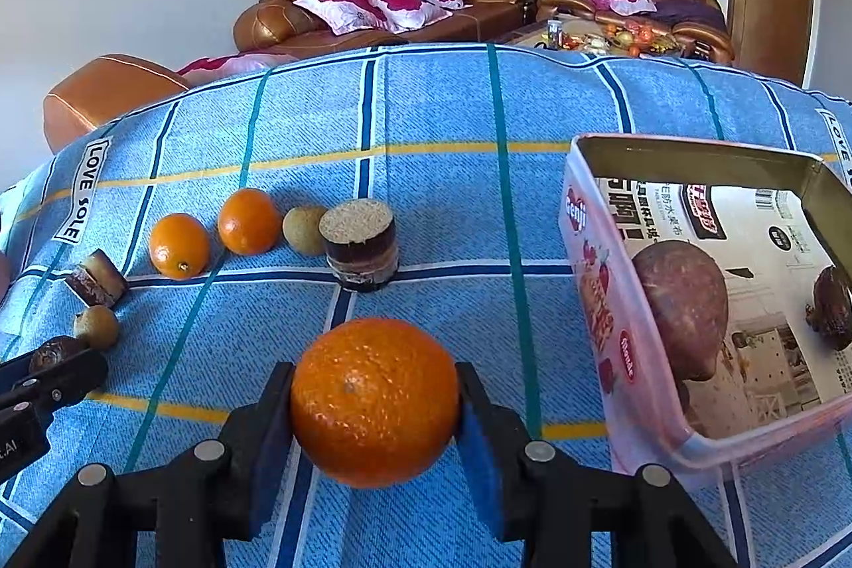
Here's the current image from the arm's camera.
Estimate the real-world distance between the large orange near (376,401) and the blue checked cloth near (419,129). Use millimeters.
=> 175 millimeters
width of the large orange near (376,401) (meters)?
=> 0.043 meters
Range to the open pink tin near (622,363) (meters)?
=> 0.108 meters
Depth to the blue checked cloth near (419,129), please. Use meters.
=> 0.224 meters
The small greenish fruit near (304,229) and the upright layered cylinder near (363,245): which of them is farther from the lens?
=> the small greenish fruit
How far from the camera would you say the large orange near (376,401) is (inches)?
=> 3.6 inches
